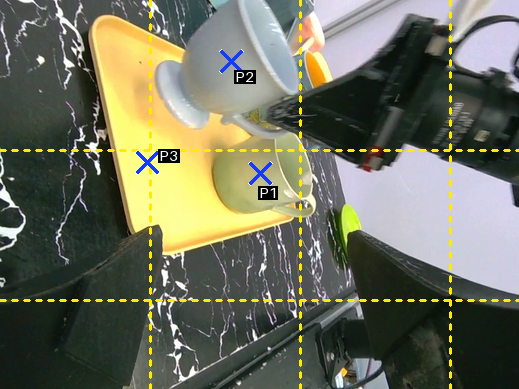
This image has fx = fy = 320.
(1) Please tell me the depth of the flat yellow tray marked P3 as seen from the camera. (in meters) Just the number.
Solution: 0.288
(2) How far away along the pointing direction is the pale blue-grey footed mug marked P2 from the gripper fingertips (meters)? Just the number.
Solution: 0.131
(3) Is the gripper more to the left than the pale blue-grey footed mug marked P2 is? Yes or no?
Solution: no
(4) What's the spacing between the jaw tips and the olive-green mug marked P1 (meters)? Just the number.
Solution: 0.173
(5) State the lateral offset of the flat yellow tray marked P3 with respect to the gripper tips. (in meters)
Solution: 0.102 left
